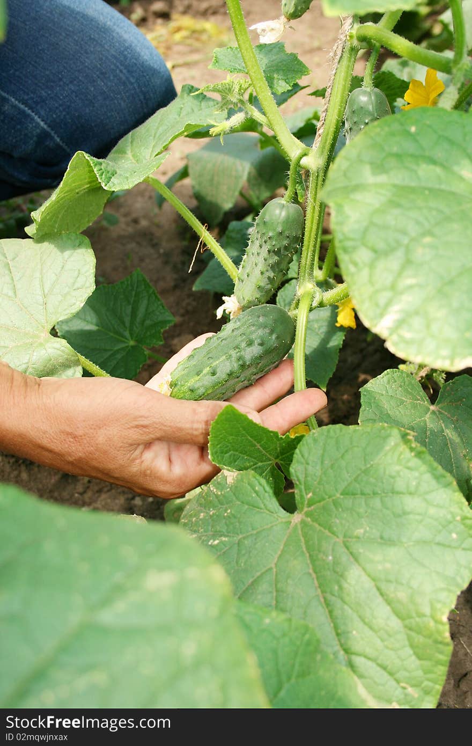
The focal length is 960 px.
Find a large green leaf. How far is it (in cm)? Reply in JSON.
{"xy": [119, 165], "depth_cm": 63.6}
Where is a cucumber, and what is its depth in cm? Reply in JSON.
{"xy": [236, 356], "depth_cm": 59.3}
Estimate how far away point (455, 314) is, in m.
0.444
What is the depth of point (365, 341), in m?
0.846
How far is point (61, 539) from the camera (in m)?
0.354
